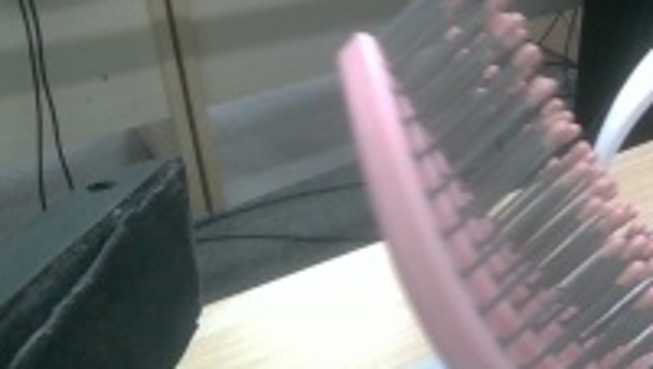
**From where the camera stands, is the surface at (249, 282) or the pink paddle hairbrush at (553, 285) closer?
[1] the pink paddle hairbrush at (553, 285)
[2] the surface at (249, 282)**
[1] the pink paddle hairbrush at (553, 285)

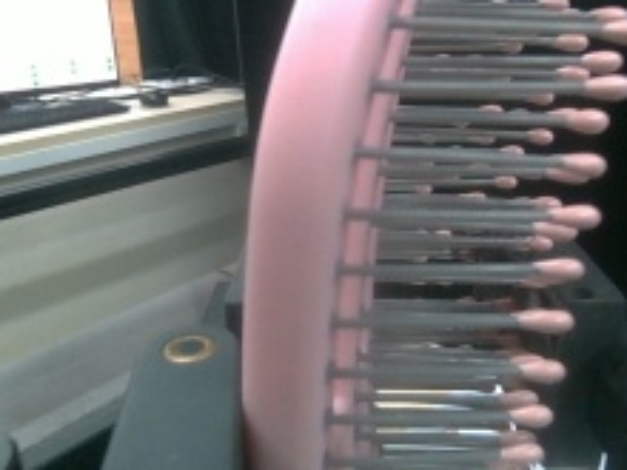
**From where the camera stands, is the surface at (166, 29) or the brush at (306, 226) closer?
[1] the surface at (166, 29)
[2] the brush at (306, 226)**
[2] the brush at (306, 226)

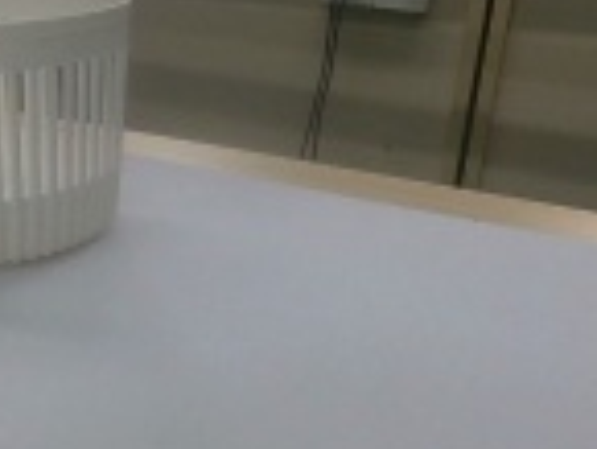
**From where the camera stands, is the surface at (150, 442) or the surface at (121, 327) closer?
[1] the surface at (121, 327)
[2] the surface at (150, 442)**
[2] the surface at (150, 442)

